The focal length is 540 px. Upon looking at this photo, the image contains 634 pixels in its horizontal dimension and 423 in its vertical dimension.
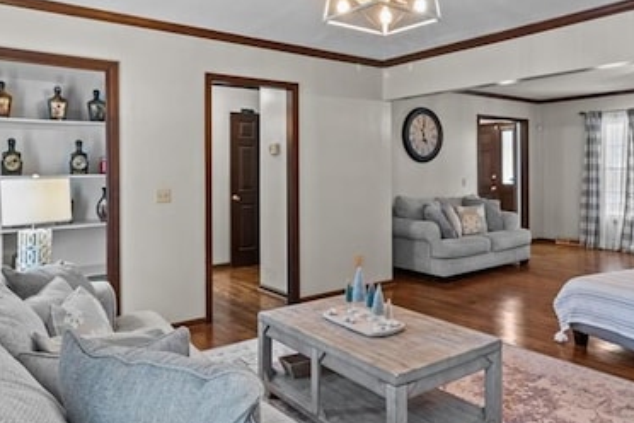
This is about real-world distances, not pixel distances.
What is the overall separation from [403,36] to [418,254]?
8.47 feet

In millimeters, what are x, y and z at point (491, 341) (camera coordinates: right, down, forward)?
(835, 622, 2504)

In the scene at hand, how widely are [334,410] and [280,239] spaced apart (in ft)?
10.8

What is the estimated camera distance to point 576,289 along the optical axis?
12.3ft

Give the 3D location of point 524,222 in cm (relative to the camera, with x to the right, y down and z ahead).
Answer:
(358, 19, 900)

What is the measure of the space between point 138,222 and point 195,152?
733 millimetres

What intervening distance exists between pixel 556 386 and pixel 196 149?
3.31m

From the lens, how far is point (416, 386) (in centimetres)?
224

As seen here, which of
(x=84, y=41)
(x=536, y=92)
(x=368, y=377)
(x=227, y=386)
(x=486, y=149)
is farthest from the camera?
(x=486, y=149)

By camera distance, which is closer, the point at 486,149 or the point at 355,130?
the point at 355,130

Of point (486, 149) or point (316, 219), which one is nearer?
point (316, 219)

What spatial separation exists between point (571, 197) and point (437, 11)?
277 inches

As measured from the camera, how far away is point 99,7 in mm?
4176

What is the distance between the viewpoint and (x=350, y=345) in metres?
2.54

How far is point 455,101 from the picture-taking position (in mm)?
7742

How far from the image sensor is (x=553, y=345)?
3858 millimetres

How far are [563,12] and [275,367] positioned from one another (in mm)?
3287

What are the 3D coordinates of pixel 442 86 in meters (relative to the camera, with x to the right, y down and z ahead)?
(1.23, -1.22, 5.17)

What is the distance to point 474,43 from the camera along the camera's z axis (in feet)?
15.6

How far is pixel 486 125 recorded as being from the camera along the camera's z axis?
30.4 feet

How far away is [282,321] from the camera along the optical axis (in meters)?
2.97

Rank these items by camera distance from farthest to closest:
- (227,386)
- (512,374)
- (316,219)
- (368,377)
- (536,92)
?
(536,92) → (316,219) → (512,374) → (368,377) → (227,386)

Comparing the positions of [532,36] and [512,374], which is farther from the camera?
[532,36]
